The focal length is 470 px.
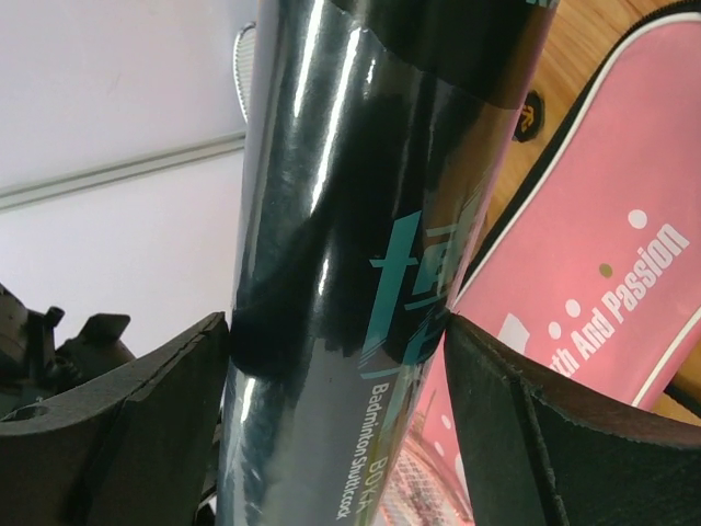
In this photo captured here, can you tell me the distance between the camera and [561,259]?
0.302m

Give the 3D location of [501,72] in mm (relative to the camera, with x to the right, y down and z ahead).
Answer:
(29, -37, 93)

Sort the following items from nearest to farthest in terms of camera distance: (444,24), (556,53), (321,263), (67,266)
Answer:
(444,24)
(321,263)
(556,53)
(67,266)

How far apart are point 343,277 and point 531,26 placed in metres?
0.063

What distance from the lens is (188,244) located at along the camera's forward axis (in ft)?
2.793

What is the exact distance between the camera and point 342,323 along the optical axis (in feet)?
0.372

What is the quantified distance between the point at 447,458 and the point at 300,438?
45.0cm

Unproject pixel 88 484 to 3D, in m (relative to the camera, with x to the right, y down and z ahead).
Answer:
(-0.036, 0.031, 0.064)

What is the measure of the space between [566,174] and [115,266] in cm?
75.0

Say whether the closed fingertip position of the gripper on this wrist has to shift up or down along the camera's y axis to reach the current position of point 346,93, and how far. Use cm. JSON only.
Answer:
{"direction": "up", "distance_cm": 5.1}

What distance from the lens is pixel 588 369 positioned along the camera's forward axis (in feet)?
0.982

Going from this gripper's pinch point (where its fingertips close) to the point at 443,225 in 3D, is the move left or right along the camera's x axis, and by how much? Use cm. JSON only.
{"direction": "right", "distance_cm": 2.5}

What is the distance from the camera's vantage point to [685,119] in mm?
212

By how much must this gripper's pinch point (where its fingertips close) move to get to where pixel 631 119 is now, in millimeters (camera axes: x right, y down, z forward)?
(142, -89, 85)

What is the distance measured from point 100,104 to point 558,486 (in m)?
0.846

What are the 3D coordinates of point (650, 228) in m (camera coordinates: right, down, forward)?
(0.152, -0.018, 0.242)

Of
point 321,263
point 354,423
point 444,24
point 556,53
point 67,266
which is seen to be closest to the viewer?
point 444,24

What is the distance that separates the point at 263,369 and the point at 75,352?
22.2 cm

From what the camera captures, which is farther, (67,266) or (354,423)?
(67,266)

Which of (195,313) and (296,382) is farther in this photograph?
(195,313)

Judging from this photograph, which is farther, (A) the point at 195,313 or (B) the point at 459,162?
(A) the point at 195,313

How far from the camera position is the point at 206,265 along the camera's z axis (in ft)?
2.753

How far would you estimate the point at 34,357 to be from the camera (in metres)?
0.270

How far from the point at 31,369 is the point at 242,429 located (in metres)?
0.193

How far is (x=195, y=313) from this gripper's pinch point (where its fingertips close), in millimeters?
698

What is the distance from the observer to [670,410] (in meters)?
0.284

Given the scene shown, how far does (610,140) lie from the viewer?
0.248m
